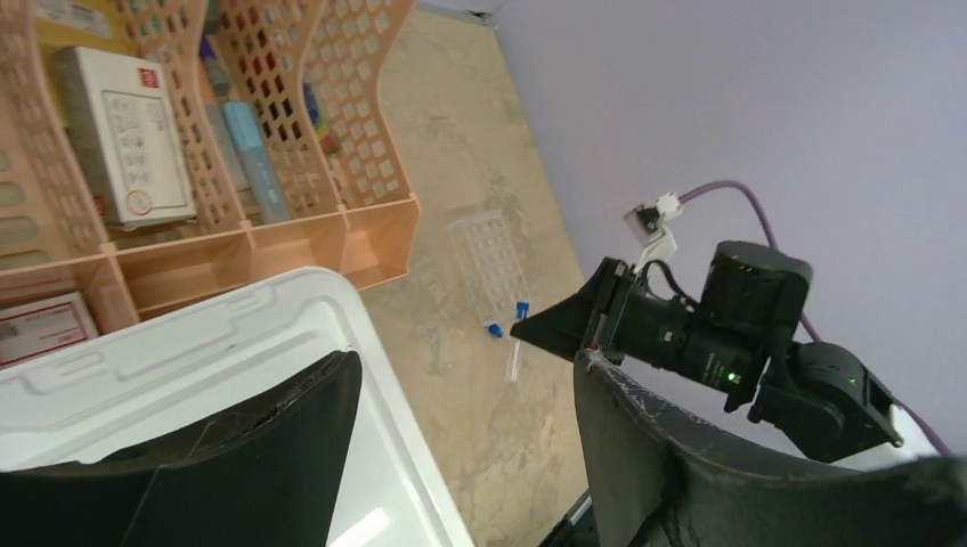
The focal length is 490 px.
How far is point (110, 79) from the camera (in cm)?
31.5
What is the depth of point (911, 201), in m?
0.545
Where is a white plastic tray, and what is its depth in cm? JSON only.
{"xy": [108, 393], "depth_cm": 20.9}
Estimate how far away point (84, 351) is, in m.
0.208
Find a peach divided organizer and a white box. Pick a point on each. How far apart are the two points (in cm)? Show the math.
Peach divided organizer: pixel (286, 42), depth ≈ 38.5 cm
White box: pixel (122, 133), depth ≈ 32.0 cm
Difference across the image ≈ 12.3 cm
Depth difference = 38.5 - 32.0 = 6.5 cm
Straight-line distance = sqrt(difference across the image^2 + depth difference^2) = sqrt(12.3^2 + 6.5^2) = 13.9 cm
